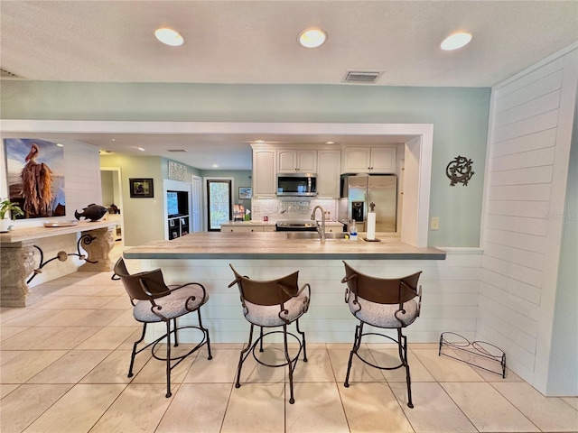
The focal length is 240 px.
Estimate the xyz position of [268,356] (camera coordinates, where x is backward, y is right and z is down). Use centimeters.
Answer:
(-209, -18, 125)

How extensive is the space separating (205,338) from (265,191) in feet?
9.36

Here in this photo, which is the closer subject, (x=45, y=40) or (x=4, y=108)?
(x=45, y=40)

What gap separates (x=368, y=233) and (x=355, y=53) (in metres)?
1.64

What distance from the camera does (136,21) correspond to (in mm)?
1419

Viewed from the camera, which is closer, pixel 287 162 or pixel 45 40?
pixel 45 40

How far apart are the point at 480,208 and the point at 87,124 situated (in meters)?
3.81

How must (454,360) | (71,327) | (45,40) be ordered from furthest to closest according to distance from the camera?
(71,327) > (454,360) > (45,40)

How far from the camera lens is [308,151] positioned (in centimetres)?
445

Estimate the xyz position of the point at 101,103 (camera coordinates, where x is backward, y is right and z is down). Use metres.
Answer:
(-2.20, -1.75, -1.06)

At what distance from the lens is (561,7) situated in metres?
1.29

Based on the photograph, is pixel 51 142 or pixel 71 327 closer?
pixel 71 327

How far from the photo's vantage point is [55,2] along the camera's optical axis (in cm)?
130

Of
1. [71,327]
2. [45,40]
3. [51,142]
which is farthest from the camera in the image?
[51,142]

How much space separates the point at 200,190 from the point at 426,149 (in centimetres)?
773

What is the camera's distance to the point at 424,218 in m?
2.28

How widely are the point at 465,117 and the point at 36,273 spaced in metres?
5.52

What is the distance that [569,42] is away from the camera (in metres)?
1.56

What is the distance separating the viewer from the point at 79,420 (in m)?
1.48

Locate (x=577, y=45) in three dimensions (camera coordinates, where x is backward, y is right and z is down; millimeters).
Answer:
(-1539, 1882, -1116)

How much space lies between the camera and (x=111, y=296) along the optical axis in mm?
3371

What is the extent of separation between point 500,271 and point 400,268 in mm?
839

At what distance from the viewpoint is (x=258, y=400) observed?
5.40ft
